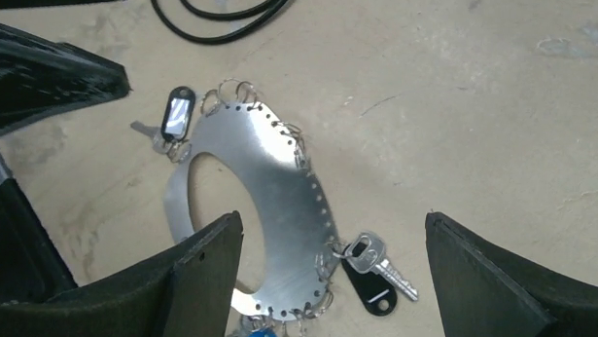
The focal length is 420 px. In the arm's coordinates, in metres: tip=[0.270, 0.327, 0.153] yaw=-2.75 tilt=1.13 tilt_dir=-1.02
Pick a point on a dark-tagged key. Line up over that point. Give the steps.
Dark-tagged key: at (375, 291)
Spot straight below the gripper: (405, 236)
Gap right in the picture ≈ -0.020 m
Gap up in the picture ≈ -0.034 m
Picture right, in the arm's axes = (cos(yaw), sin(yaw)) = (cos(-2.75), sin(-2.75)) = (-0.924, -0.382)
Picture up, in the arm's axes = (-sin(yaw), cos(yaw)) = (0.382, -0.924)
Move = gap right × picture right + gap up × picture up = -0.020 × (-0.924, -0.382) + (-0.034) × (0.382, -0.924) = (0.005, 0.039) m
Goal = tip + move = (0.270, 0.327) + (0.005, 0.039) = (0.275, 0.366) m
Length of the move = √(0.005² + 0.039²) = 0.039 m
Lined up to begin with (within 0.02 m)? 0.039 ≥ 0.02, so no
